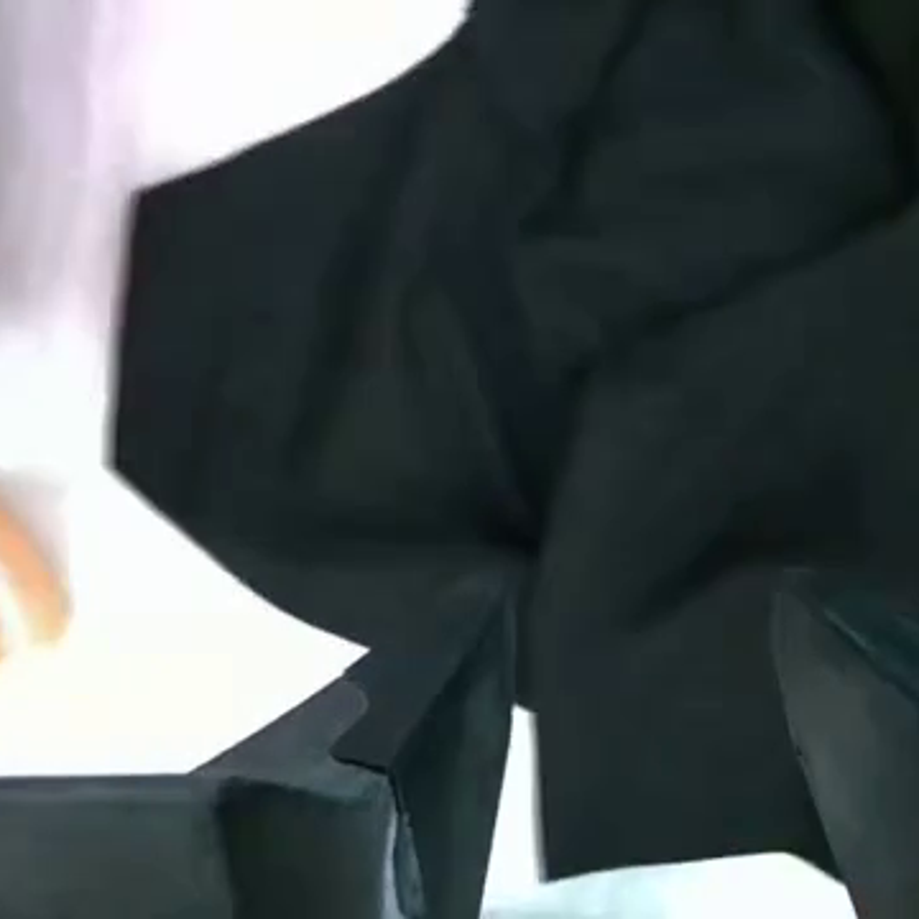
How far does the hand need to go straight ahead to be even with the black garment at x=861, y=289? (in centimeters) Close to 16.6 centimeters.
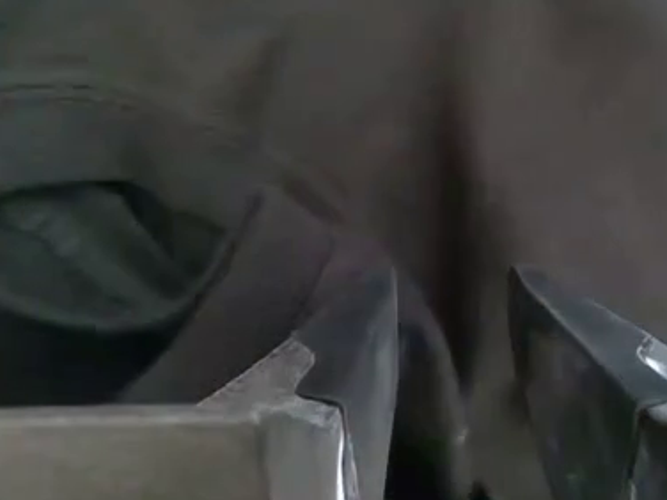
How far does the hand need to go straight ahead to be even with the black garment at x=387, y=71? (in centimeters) Close to 4.6 centimeters.
